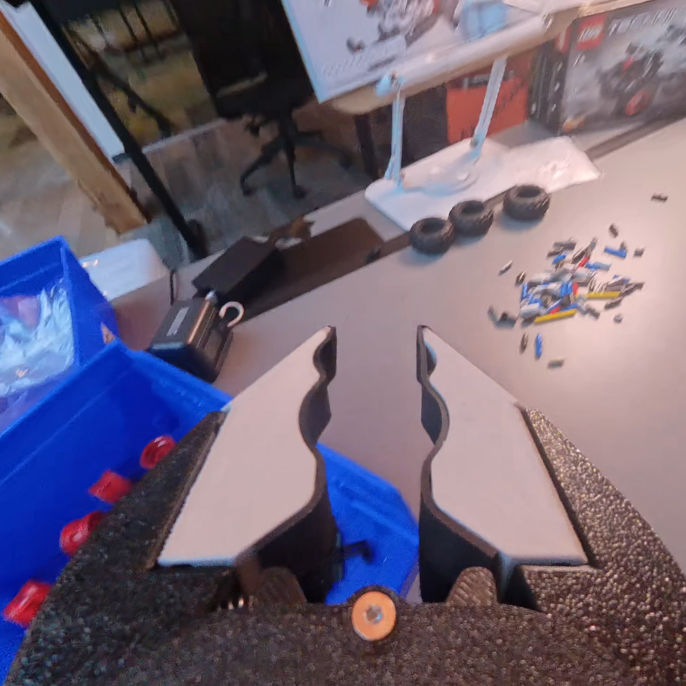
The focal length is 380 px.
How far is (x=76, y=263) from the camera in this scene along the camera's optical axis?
20.42 inches

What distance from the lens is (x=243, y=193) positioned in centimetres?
244.1

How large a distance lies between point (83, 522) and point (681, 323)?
1.756 feet

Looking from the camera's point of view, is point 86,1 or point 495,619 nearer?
point 495,619

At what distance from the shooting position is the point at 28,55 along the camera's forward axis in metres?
1.993

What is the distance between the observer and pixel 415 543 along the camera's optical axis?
0.716ft

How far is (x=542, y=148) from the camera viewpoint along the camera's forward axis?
56.4 centimetres

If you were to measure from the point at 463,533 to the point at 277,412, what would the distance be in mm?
52

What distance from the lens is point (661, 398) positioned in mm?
277

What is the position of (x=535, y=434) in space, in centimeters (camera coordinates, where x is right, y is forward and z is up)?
(4.5, 8.2, -2.2)

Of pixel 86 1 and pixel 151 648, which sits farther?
pixel 86 1

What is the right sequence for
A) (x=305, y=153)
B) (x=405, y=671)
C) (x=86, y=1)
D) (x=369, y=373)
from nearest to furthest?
(x=405, y=671) → (x=369, y=373) → (x=86, y=1) → (x=305, y=153)

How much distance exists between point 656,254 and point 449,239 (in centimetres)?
22.1

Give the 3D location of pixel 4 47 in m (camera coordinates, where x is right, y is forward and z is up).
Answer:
(-1.371, 1.867, 1.202)

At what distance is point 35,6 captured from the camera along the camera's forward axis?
141.7 cm

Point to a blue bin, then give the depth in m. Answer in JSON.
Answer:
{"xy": [76, 417], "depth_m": 0.333}

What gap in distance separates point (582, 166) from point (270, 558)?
0.629 metres

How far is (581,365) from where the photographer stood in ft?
1.045
